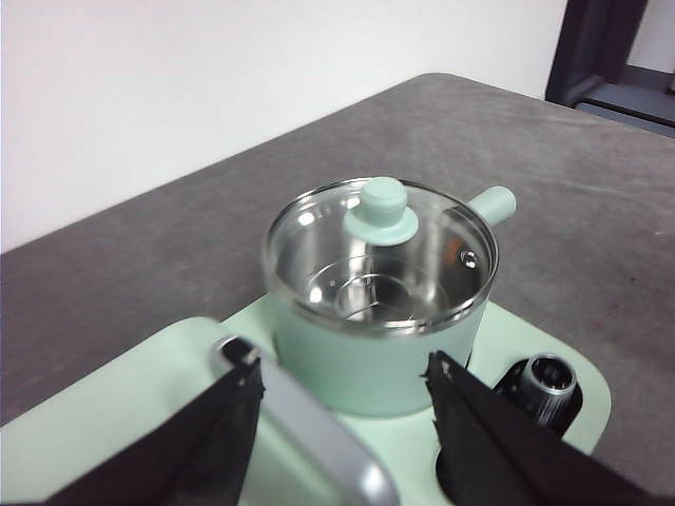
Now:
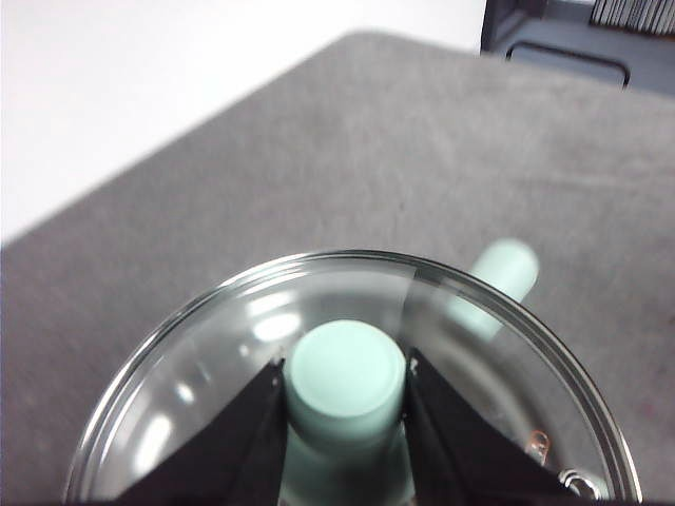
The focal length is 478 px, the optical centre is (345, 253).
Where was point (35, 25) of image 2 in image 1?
[215, 42]
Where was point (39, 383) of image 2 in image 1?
[191, 259]
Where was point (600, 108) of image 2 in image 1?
[619, 142]
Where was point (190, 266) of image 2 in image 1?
hidden
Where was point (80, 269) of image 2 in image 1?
[217, 203]
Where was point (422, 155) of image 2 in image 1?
[466, 160]
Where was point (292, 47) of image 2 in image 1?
[378, 79]
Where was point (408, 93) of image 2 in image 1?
[464, 119]
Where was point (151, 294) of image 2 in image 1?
[263, 222]
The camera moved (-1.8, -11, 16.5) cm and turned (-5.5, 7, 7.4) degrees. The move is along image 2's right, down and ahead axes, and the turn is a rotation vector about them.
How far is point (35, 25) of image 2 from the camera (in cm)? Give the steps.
Same point in image 1: (215, 42)
Lens distortion: small
With the camera's turn undone = (215, 42) rotated by (5.5, -7, -7.4) degrees = (109, -2)
Parallax in x = 109 - 35 = 74 px
Pixels from centre = 109 - 345 = -236 px
Depth = (focal length × move right - pixels from centre × move ahead) / parallax = (478 × (-1.8) - (-236) × 16.5) / 74 = (-860.4 - (-3894)) / 74 = 3033.6 / 74 = 41.0 cm
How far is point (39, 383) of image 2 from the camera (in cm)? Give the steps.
Same point in image 1: (191, 259)
Lens distortion: small
With the camera's turn undone = (191, 259) rotated by (5.5, -7, -7.4) degrees = (123, 237)
Parallax in y = 237 - 383 = -146 px
Pixels from centre = 237 - 253 = -16 px
Depth = (focal length × move down - pixels from centre × move ahead) / parallax = (478 × (-11) - (-16) × 16.5) / (-146) = (-5258 - (-264)) / (-146) = -4994 / (-146) = 34.2 cm
